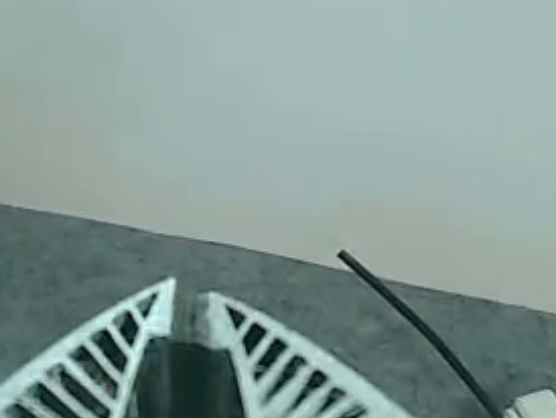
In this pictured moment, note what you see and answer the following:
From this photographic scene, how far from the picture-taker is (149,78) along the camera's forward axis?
17.06 inches

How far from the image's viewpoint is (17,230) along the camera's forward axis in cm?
50.8

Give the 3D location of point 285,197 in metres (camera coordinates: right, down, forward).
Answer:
(0.004, -0.006, 0.481)

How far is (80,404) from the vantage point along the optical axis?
105 mm

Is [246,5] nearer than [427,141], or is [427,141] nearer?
[246,5]

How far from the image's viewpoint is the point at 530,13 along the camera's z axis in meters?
0.374

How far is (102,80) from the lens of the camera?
439mm

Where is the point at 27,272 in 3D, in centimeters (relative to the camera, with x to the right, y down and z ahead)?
(-13.3, 3.4, 49.0)

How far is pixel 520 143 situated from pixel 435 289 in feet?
0.385

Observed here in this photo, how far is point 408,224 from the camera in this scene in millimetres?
481

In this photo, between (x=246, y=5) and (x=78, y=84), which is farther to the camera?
(x=78, y=84)

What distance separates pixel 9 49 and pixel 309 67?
146 mm

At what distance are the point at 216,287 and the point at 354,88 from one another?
0.143m

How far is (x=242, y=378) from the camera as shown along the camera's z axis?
0.110 metres

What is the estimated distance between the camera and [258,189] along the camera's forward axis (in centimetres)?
47.9

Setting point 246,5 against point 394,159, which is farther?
point 394,159

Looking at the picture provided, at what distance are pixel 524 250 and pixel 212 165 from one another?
0.168 metres

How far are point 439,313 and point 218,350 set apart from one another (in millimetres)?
400

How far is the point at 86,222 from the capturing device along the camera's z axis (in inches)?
20.35

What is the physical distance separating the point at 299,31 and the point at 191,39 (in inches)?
1.99

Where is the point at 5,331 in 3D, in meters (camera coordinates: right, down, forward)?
(-0.137, 0.061, 0.464)
